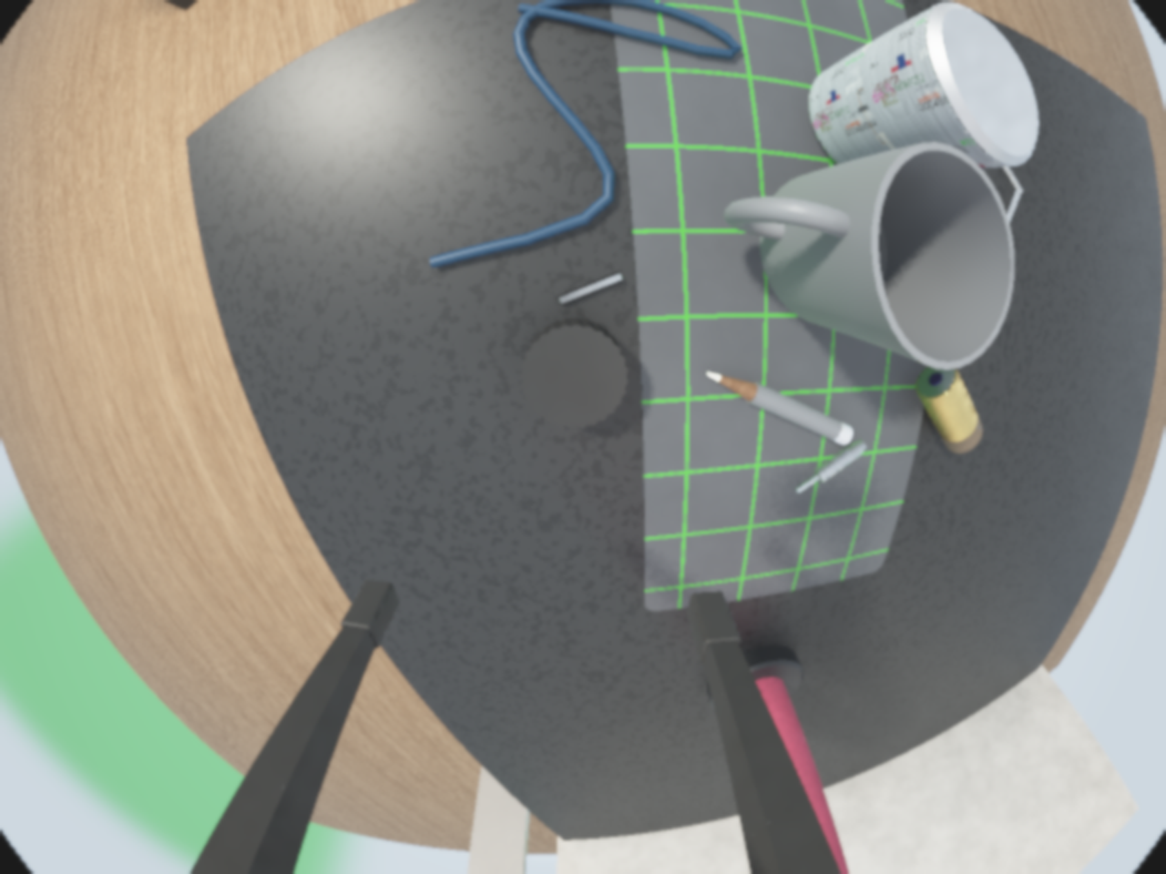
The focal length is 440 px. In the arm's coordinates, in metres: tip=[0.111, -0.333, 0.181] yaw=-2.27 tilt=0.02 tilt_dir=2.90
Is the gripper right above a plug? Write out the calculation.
Plug: pixel (835, 463)
Where the gripper would land: (557, 422)
Offset right in the image ≈ 0.176 m
Offset up in the image ≈ -0.019 m
Image right, in the arm's axes = (cos(yaw), sin(yaw)) = (cos(-2.27), sin(-2.27)) = (-0.644, -0.765)
Image up, in the arm's axes = (-sin(yaw), cos(yaw)) = (0.765, -0.644)
Move = offset right * image right + offset up * image up = 0.176 * (-0.644, -0.765) + (-0.019) * (0.765, -0.644) = (-0.128, -0.122) m
Target = tip + move = (0.111, -0.333) + (-0.128, -0.122) = (-0.017, -0.455) m
Distance to move = sqrt((-0.128)^2 + (-0.122)^2) = 0.177 m
Lined up (within 0.02 m)? 0.177 >= 0.02, so no
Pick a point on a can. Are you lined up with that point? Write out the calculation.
Can: pixel (913, 110)
Where the gripper would land: (557, 422)
Offset right in the image ≈ 0.141 m
Offset up in the image ≈ 0.171 m
Image right, in the arm's axes = (cos(yaw), sin(yaw)) = (cos(-2.27), sin(-2.27)) = (-0.644, -0.765)
Image up, in the arm's axes = (-sin(yaw), cos(yaw)) = (0.765, -0.644)
Move = offset right * image right + offset up * image up = 0.141 * (-0.644, -0.765) + 0.171 * (0.765, -0.644) = (0.040, -0.218) m
Target = tip + move = (0.111, -0.333) + (0.040, -0.218) = (0.151, -0.551) m
Distance to move = sqrt(0.040^2 + (-0.218)^2) = 0.222 m
Lined up (within 0.02 m)? 0.222 >= 0.02, so no
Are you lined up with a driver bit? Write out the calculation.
Driver bit: pixel (591, 288)
Where the gripper would land: (557, 422)
Offset right in the image ≈ 0.017 m
Offset up in the image ≈ 0.074 m
Image right, in the arm's axes = (cos(yaw), sin(yaw)) = (cos(-2.27), sin(-2.27)) = (-0.644, -0.765)
Image up, in the arm's axes = (-sin(yaw), cos(yaw)) = (0.765, -0.644)
Move = offset right * image right + offset up * image up = 0.017 * (-0.644, -0.765) + 0.074 * (0.765, -0.644) = (0.046, -0.061) m
Target = tip + move = (0.111, -0.333) + (0.046, -0.061) = (0.157, -0.394) m
Distance to move = sqrt(0.046^2 + (-0.061)^2) = 0.076 m
Lined up (within 0.02 m)? 0.076 >= 0.02, so no
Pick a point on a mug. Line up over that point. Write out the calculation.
Mug: pixel (919, 252)
Where the gripper would land: (557, 422)
Offset right in the image ≈ 0.192 m
Offset up in the image ≈ 0.117 m
Image right, in the arm's axes = (cos(yaw), sin(yaw)) = (cos(-2.27), sin(-2.27)) = (-0.644, -0.765)
Image up, in the arm's axes = (-sin(yaw), cos(yaw)) = (0.765, -0.644)
Move = offset right * image right + offset up * image up = 0.192 * (-0.644, -0.765) + 0.117 * (0.765, -0.644) = (-0.034, -0.222) m
Target = tip + move = (0.111, -0.333) + (-0.034, -0.222) = (0.077, -0.555) m
Distance to move = sqrt((-0.034)^2 + (-0.222)^2) = 0.225 m
Lined up before the move (within 0.02 m)? 0.225 >= 0.02, so no
